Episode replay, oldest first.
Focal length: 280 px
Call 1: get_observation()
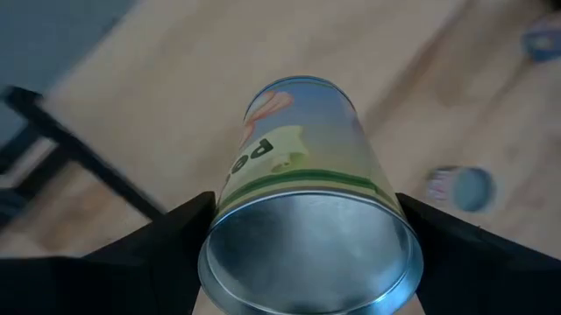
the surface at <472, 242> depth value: 6.8cm
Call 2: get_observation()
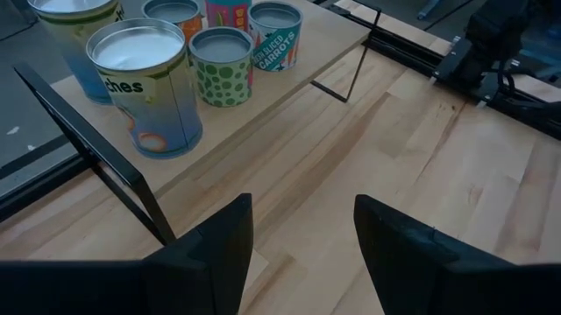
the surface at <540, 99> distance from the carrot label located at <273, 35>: 60.6cm
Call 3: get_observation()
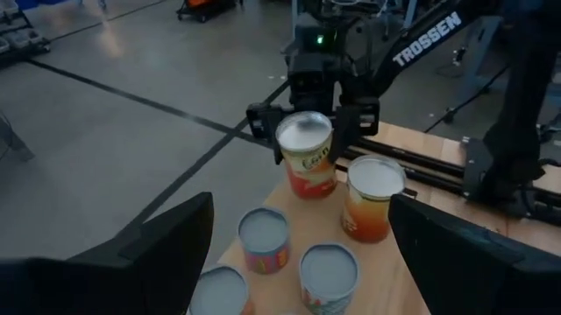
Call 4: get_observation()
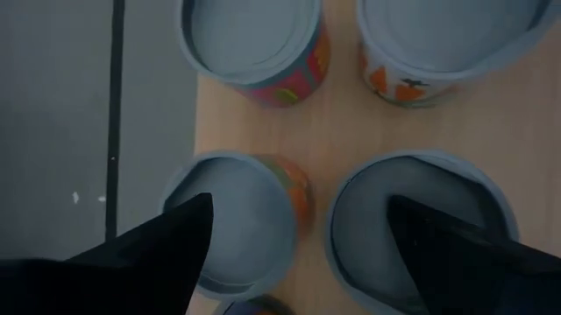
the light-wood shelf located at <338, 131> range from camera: 15.7cm
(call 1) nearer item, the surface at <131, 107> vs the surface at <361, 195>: the surface at <361, 195>
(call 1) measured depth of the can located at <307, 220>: 9.1cm
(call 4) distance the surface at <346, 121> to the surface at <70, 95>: 168.4cm
